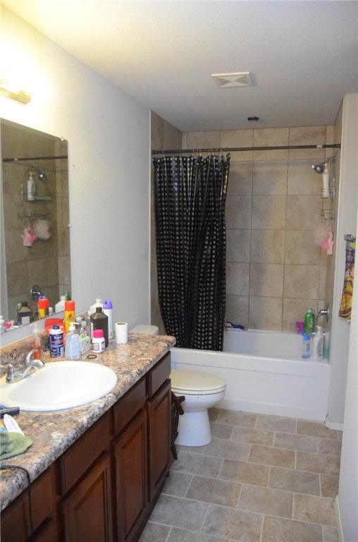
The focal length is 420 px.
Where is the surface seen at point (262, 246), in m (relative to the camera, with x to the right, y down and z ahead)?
(0.80, -0.23, 4.03)

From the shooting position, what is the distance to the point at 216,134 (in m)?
4.01

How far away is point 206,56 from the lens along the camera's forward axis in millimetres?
2121

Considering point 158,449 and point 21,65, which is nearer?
point 21,65

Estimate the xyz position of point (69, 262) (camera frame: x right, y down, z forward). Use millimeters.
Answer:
(-572, -42, 2191)

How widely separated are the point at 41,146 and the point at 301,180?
103 inches

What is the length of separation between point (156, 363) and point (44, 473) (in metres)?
0.89

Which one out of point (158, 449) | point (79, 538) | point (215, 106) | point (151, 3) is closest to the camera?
point (79, 538)

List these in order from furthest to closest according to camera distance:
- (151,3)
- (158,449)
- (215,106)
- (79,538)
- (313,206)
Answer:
(313,206), (215,106), (158,449), (151,3), (79,538)

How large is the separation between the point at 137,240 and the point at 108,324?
1098 millimetres

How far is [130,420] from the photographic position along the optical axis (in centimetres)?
177

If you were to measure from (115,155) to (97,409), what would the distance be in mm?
1777

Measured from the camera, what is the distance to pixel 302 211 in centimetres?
389

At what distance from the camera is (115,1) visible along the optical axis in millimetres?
1610

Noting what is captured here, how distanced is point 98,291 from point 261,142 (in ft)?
7.46

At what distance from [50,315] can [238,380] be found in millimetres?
1733

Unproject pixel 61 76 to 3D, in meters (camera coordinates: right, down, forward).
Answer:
(-0.58, -0.96, 2.07)

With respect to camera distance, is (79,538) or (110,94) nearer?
(79,538)

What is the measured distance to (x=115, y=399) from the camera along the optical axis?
152 cm

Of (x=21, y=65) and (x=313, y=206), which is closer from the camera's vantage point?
(x=21, y=65)

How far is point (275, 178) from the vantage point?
12.9 ft

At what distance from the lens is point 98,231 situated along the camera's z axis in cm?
250

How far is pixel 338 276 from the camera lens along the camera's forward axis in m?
2.93
